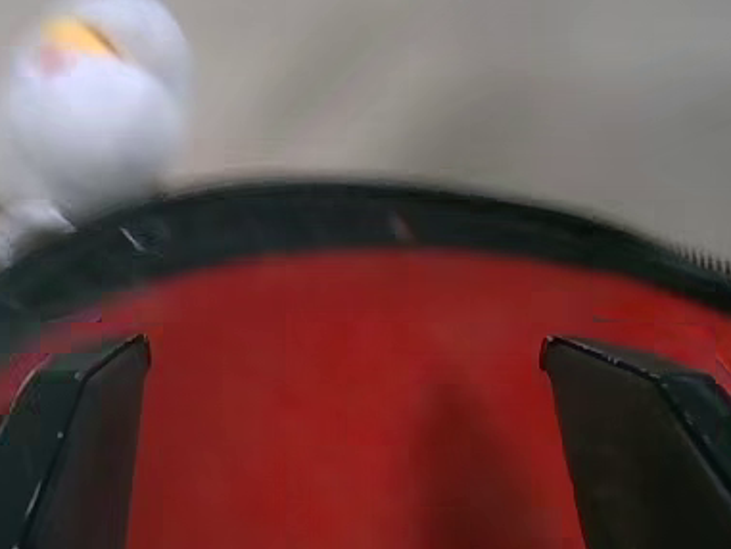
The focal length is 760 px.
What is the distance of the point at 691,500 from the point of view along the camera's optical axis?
71mm

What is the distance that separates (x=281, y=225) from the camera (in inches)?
6.77

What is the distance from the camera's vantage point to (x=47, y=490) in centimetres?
6.1

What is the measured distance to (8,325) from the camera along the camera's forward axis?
0.157m

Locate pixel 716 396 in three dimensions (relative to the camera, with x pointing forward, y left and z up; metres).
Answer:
(0.079, -0.034, -0.012)

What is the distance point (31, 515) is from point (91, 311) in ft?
0.344

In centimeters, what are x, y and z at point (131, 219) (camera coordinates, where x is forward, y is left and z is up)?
(17.1, 5.4, 1.3)

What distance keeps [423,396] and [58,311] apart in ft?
0.281

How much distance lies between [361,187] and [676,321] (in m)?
0.074

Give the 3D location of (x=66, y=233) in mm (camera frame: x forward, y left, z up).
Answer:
(172, 70, 10)

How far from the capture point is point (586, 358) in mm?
96

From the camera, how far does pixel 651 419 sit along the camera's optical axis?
0.080m

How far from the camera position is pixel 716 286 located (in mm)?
160

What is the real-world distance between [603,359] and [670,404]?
0.015 m

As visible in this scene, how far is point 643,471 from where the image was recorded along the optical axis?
3.15 inches

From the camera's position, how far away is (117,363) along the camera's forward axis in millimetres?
84
